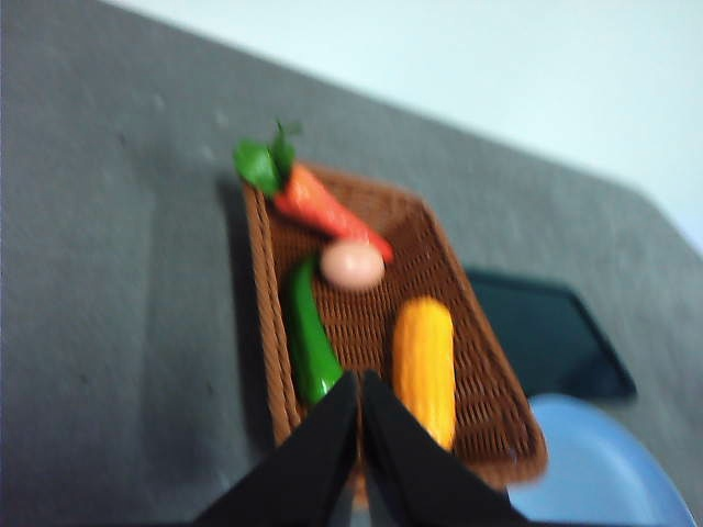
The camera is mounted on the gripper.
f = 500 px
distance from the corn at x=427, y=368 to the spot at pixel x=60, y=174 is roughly 32.9cm
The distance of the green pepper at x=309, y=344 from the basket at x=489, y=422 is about 14.9cm.
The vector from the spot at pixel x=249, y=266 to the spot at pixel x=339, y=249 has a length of 8.0cm.
